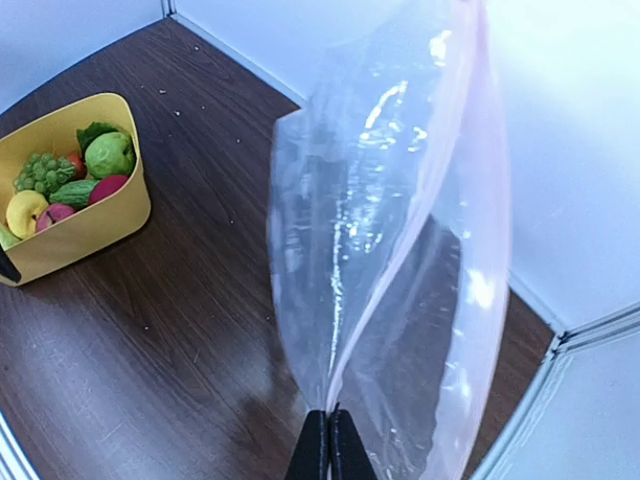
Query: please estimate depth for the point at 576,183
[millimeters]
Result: 358
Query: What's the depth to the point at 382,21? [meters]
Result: 0.416
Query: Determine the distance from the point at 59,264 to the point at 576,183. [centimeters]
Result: 69.6
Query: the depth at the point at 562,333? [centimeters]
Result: 49.4
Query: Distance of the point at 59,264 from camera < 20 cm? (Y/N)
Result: N
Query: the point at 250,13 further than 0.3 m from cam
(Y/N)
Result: Y
